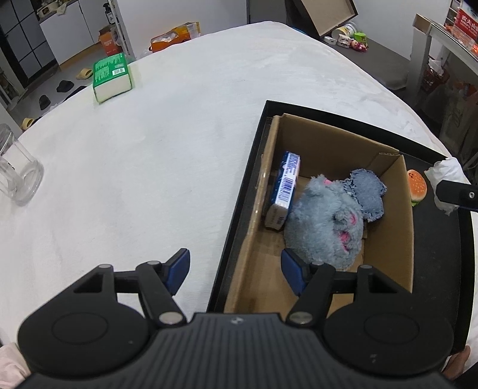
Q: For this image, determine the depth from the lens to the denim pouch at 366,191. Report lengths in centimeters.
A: 20.5 cm.
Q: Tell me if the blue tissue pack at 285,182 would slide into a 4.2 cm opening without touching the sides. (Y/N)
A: Y.
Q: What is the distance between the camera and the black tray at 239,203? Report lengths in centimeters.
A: 25.0 cm.
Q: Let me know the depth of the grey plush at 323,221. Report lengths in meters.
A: 0.188 m.
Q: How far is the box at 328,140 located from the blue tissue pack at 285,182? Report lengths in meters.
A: 0.067 m.
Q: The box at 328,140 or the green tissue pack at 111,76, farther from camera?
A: The green tissue pack.
